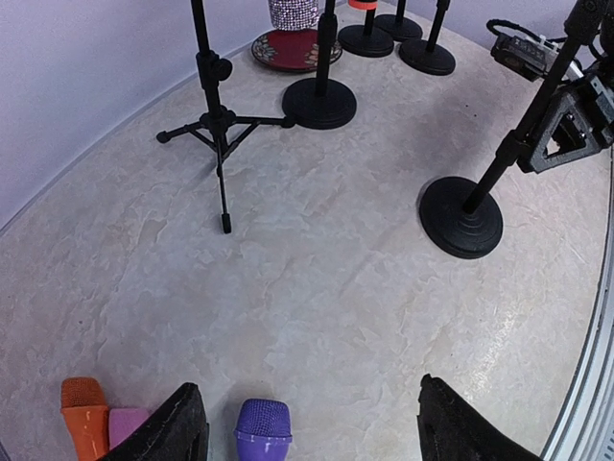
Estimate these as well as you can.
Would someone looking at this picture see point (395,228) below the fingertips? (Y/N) N.
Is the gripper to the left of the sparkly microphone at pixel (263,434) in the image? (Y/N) N.
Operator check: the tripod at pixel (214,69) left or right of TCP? Left.
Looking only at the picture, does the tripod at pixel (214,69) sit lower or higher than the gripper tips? Higher.
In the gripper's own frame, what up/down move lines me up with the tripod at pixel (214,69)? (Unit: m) 0.097 meters up.
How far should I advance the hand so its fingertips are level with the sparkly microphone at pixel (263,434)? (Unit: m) 0.075 meters.
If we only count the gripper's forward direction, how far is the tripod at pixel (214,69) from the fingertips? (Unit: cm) 26.1 centimeters.
